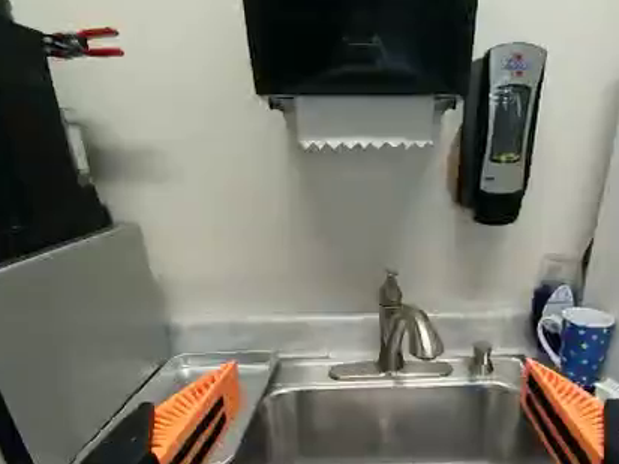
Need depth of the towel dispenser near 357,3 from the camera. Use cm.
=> 47.9 centimetres
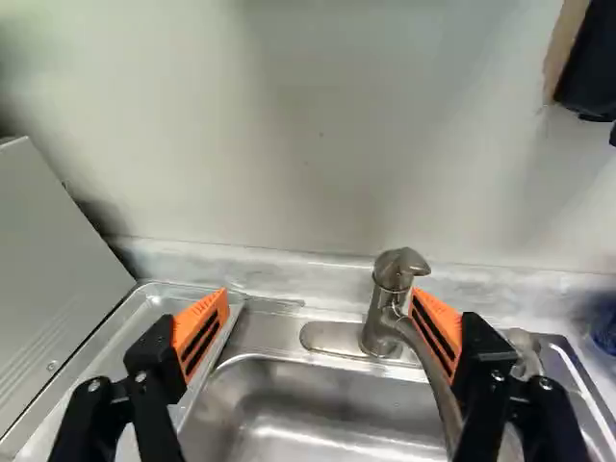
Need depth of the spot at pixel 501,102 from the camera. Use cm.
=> 24.2 centimetres
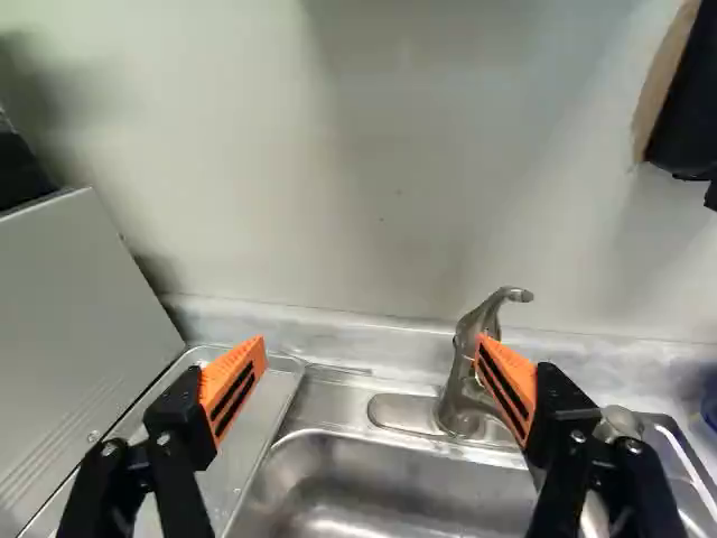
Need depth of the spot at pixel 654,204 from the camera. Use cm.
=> 28.2 centimetres
